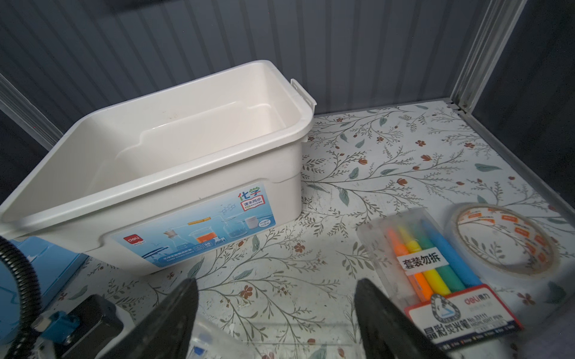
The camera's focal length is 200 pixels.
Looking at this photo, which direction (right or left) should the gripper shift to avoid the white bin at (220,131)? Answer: right
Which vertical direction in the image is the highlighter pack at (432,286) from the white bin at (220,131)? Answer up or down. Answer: down
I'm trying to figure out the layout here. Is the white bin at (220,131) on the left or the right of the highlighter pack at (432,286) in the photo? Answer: left
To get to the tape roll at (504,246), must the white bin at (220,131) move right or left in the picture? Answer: right
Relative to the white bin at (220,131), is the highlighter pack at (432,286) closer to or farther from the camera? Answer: closer
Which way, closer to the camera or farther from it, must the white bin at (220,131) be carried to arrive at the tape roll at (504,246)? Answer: closer
